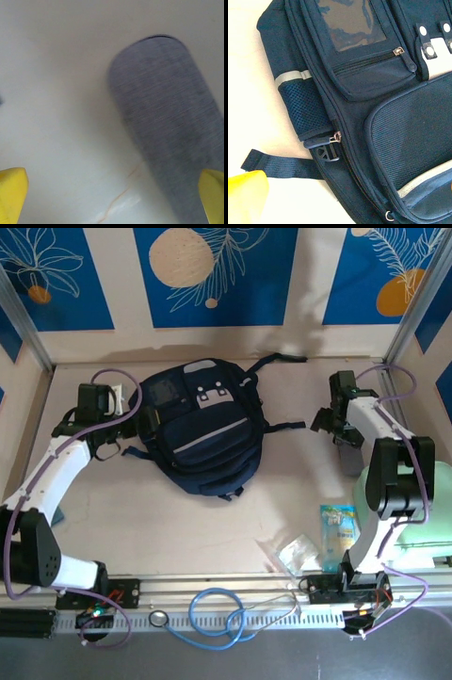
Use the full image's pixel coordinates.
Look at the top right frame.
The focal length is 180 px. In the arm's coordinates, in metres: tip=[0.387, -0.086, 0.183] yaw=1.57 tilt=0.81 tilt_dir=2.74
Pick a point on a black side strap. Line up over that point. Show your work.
Black side strap: pixel (282, 165)
Where the gripper would land: (313, 171)
Error right in the image ≈ -0.039 m
Error up in the image ≈ 0.007 m
Image right, in the arm's axes = (cos(yaw), sin(yaw)) = (cos(1.57), sin(1.57)) = (0.001, 1.000)
Image up, in the arm's axes = (-sin(yaw), cos(yaw)) = (-1.000, 0.001)
Move = error right · image right + error up · image up = -0.039 · (0.001, 1.000) + 0.007 · (-1.000, 0.001) = (-0.007, -0.039) m
Target = tip + move = (0.387, -0.086) + (-0.007, -0.039) = (0.380, -0.125) m
Length of the move = √((-0.007)² + (-0.039)²) = 0.040 m
Lined up before moving (within 0.02 m)? 0.040 ≥ 0.02, so no
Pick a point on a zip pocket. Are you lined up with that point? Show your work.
Zip pocket: pixel (368, 66)
Where the gripper would land: (313, 171)
Error right in the image ≈ 0.053 m
Error up in the image ≈ 0.130 m
Image right, in the arm's axes = (cos(yaw), sin(yaw)) = (cos(1.57), sin(1.57)) = (0.001, 1.000)
Image up, in the arm's axes = (-sin(yaw), cos(yaw)) = (-1.000, 0.001)
Move = error right · image right + error up · image up = 0.053 · (0.001, 1.000) + 0.130 · (-1.000, 0.001) = (-0.130, 0.053) m
Target = tip + move = (0.387, -0.086) + (-0.130, 0.053) = (0.257, -0.033) m
Length of the move = √((-0.130)² + 0.053²) = 0.140 m
Lined up (within 0.02 m)? 0.140 ≥ 0.02, so no
